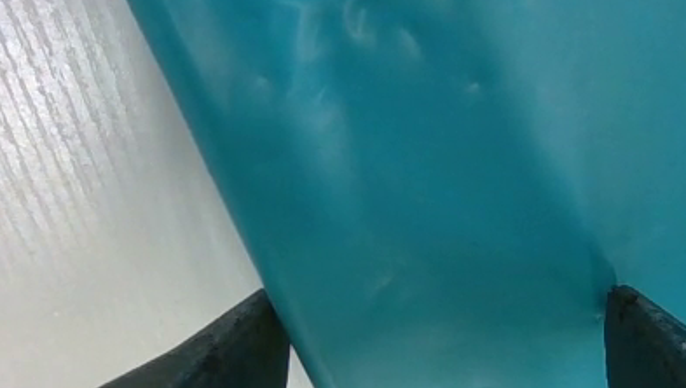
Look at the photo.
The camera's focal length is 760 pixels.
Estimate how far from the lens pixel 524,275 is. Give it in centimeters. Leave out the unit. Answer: 13.3
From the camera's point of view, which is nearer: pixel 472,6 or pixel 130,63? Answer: pixel 472,6
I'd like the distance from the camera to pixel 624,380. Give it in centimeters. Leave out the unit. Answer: 12.4
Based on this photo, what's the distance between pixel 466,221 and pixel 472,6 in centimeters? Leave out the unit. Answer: 3.5
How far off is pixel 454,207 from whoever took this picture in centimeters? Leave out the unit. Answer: 12.5
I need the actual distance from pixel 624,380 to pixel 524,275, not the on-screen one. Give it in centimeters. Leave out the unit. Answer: 2.5
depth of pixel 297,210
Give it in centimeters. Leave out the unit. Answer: 12.1
